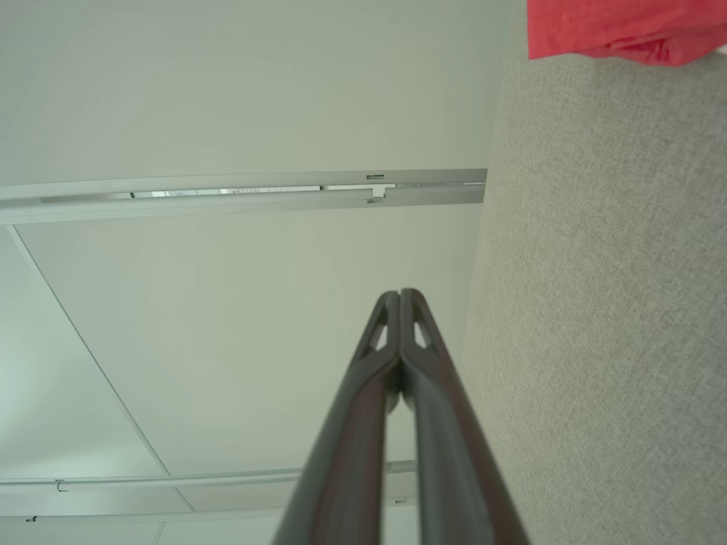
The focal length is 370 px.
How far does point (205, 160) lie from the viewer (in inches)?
25.94

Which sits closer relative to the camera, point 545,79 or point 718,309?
point 718,309

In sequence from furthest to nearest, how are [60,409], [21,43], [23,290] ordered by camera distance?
1. [60,409]
2. [23,290]
3. [21,43]

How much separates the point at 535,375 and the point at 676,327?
14.4 centimetres

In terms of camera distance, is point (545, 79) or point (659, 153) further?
point (545, 79)

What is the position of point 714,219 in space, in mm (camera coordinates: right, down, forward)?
(131, -20, 128)

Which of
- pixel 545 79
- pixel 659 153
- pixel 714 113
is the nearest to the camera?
pixel 714 113

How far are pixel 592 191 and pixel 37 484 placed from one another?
1.586 meters

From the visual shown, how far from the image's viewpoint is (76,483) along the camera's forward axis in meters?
1.127

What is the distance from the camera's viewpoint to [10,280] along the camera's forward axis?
78.5cm

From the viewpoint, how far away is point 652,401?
0.536ft

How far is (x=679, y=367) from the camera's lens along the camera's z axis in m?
0.147

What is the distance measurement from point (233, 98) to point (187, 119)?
0.086 m

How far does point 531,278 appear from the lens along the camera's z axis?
28.3 centimetres

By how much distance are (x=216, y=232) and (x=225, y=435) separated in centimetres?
61.8

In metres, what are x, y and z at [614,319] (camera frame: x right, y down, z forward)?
(0.131, 0.024, 0.186)

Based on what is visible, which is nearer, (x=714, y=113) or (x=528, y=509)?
(x=714, y=113)

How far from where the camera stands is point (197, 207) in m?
0.698

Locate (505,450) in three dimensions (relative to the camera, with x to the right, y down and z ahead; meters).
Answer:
(0.138, 0.172, 0.353)

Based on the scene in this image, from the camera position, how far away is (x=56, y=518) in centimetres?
122.3

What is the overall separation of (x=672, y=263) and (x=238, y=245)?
2.322ft

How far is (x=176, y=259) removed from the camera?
764 millimetres

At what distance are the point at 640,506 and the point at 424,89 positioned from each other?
61.2 centimetres
